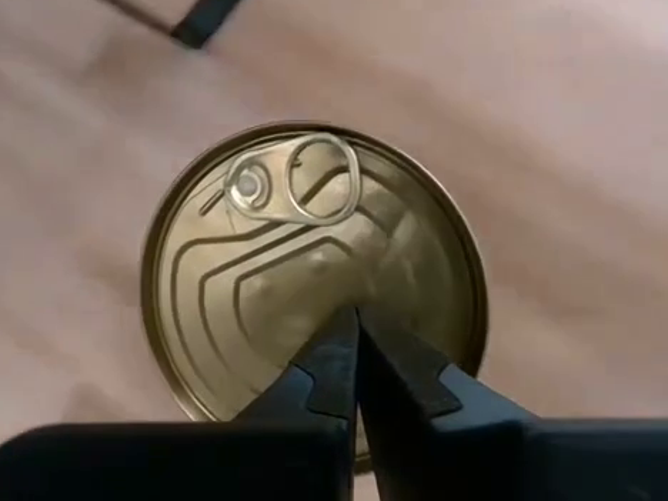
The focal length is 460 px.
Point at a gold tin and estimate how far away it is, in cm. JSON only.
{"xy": [310, 224], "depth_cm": 12.2}
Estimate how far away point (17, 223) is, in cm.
16.7
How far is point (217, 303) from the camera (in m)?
0.125
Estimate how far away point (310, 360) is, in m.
0.076
